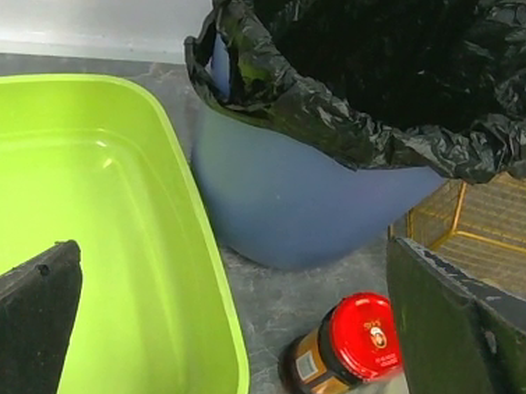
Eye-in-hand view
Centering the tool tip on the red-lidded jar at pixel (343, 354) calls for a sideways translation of 7.7 cm to the right.
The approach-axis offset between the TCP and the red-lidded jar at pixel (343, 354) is 7.8 cm.
